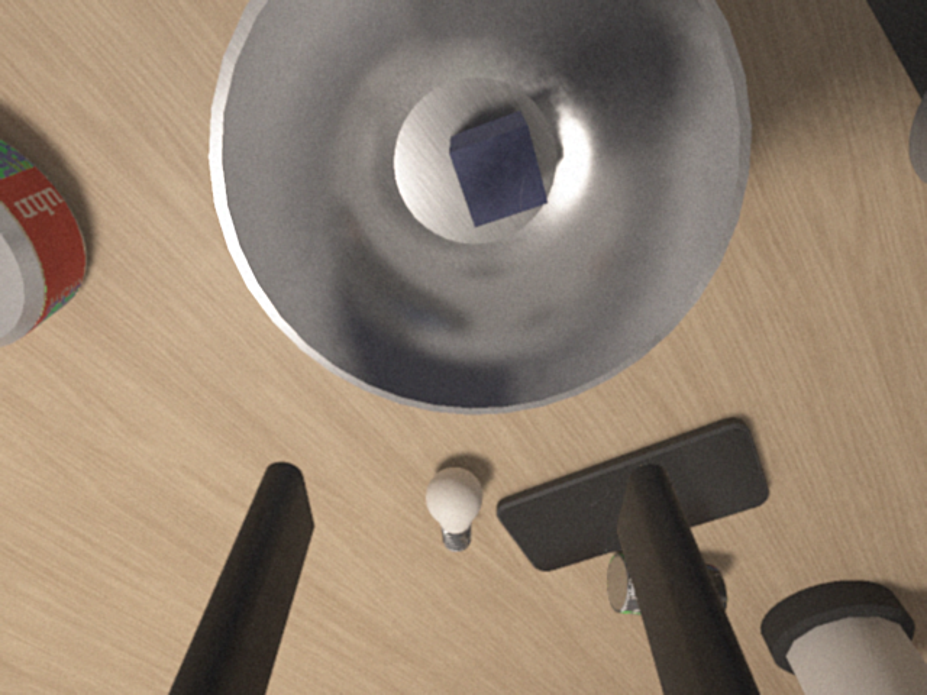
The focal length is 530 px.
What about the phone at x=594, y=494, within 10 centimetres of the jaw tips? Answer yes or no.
no
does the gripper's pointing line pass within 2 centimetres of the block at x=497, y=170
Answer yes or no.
no
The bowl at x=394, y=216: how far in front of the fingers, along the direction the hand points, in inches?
5.0 inches
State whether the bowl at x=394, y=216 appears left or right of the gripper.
left
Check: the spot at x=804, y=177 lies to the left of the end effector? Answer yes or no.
no
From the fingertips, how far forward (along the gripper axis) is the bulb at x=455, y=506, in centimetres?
10.3 centimetres
